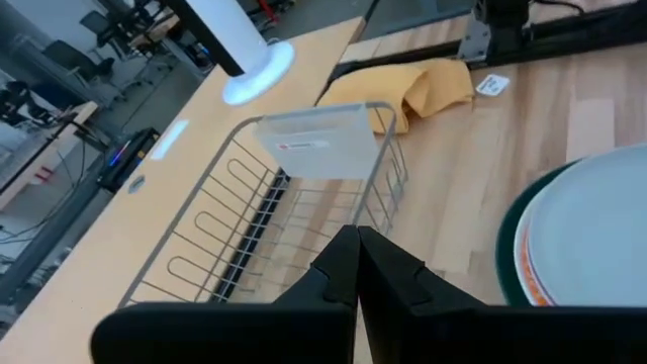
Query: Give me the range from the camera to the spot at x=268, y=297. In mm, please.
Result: Close to 510 millimetres.
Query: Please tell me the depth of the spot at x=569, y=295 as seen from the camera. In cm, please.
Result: I'd estimate 29.9 centimetres.
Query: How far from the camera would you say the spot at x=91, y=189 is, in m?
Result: It's roughly 2.142 metres from the lens.
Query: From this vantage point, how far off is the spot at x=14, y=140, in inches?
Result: Around 87.7 inches.
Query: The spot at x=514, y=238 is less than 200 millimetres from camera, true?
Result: no
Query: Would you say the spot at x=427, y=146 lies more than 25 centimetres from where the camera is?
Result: yes
